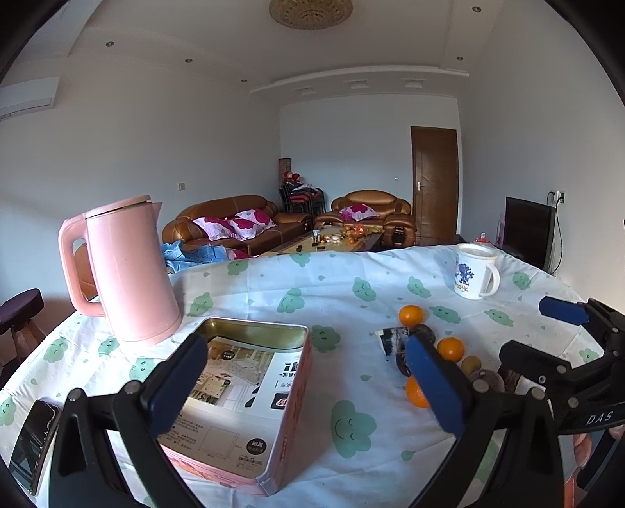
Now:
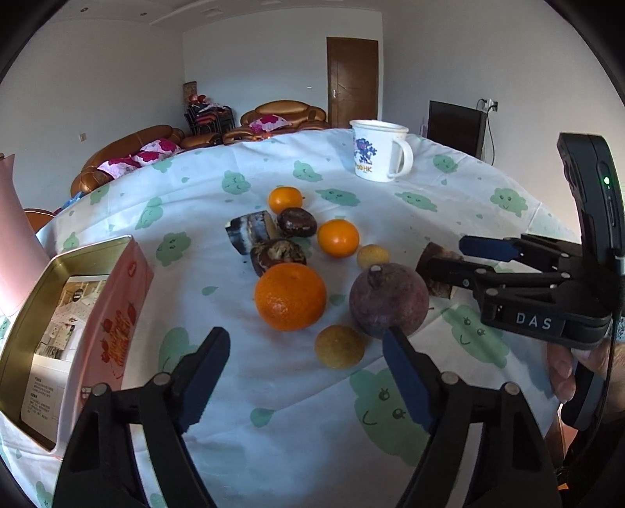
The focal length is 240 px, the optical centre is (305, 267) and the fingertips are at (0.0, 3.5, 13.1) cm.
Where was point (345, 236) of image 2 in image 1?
[456, 350]
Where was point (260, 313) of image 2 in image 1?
[408, 397]
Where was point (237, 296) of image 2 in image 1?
[387, 384]
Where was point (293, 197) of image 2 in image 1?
[419, 315]
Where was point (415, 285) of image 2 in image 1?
[499, 382]
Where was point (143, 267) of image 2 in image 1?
[311, 352]
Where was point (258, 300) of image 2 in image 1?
[407, 389]
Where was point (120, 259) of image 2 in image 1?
[304, 346]
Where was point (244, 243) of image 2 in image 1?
[392, 348]
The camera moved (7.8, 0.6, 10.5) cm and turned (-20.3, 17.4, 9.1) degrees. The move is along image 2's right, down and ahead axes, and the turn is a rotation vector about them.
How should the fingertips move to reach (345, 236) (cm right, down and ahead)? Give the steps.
Match in image 1: (456, 350)
Lens distortion: too large to triangulate
Depth ≈ 20.0 cm
Right of the camera = (x - centre x) * depth / focal length = (345 - 305) * 20.0 / 240 = 3.3 cm
Down from the camera = (y - centre y) * depth / focal length = (236 - 267) * 20.0 / 240 = -2.6 cm
Offset = (right, down, depth) - fingertips = (3.3, -2.6, 20.0) - (0.0, 3.5, 13.1) = (3.3, -6.1, 6.9) cm
Between the fingers? no
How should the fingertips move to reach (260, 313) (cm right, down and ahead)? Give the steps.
Match in image 1: (408, 397)
Lens distortion: too large to triangulate
Depth ≈ 14.4 cm
Right of the camera ≈ -2.8 cm
Down from the camera ≈ 2.9 cm
Offset = (right, down, depth) - fingertips = (-2.8, 2.9, 14.4) - (0.0, 3.5, 13.1) = (-2.8, -0.6, 1.3) cm
Between the fingers? maybe
